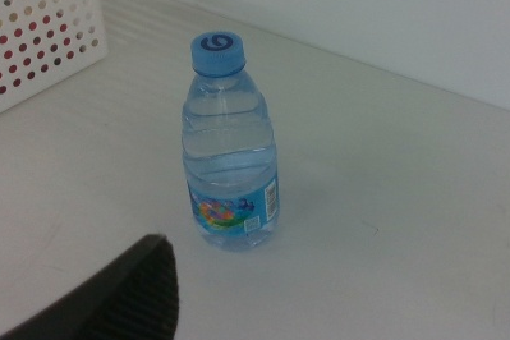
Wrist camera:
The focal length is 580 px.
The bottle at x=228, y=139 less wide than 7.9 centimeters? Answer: yes
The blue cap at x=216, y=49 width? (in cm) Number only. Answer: 3.0
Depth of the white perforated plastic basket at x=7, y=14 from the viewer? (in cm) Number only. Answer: 51.9
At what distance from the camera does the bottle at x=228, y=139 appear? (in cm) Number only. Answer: 36.6
